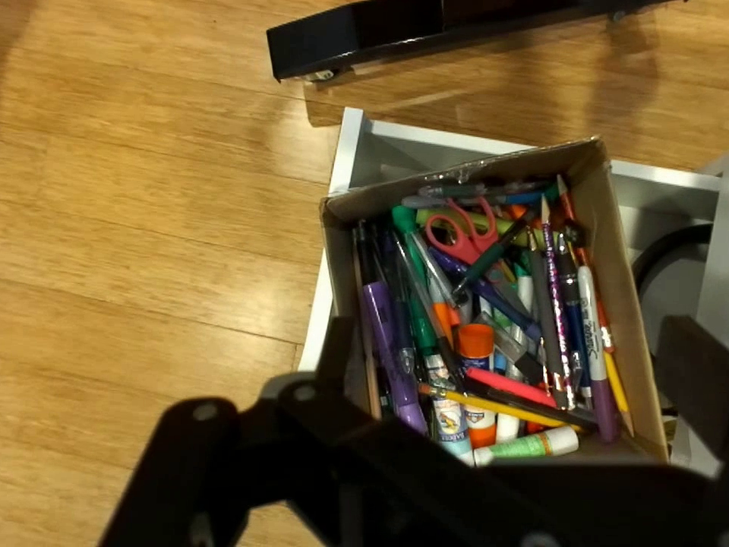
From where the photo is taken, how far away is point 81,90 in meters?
1.047

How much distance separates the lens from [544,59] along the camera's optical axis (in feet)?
3.002

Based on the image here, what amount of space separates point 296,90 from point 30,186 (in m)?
0.516

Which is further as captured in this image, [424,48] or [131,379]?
[131,379]

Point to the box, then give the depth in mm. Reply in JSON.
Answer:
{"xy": [625, 292], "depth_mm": 369}

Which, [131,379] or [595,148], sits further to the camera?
[131,379]

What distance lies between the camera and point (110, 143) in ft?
3.398

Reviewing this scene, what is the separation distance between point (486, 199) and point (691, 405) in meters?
0.309

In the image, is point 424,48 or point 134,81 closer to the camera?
point 424,48

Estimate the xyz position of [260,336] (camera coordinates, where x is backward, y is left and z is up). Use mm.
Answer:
(-981, 180, -110)

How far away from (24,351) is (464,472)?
1151 millimetres

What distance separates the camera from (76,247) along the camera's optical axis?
103.9 cm

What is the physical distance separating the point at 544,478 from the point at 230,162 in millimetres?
973

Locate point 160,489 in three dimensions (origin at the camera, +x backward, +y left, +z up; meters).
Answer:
(-0.090, 0.032, -0.034)

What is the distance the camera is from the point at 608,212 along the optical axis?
36.9cm

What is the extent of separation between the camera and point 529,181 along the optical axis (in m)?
0.432

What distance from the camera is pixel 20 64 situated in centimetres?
106.8

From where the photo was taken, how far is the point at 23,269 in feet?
3.452
